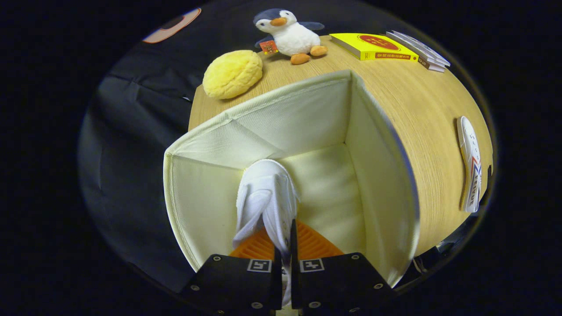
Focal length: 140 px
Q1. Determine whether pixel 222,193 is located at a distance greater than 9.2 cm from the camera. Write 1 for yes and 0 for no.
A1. 1

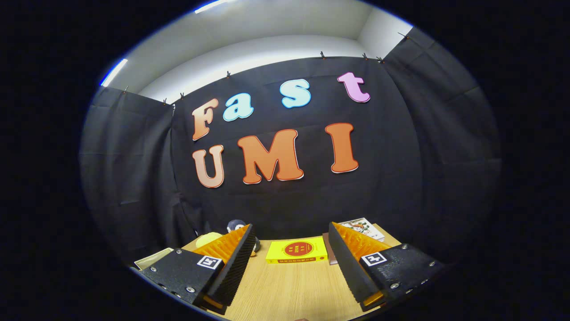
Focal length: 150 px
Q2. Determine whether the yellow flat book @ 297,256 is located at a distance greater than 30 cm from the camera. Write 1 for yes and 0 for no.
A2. 1

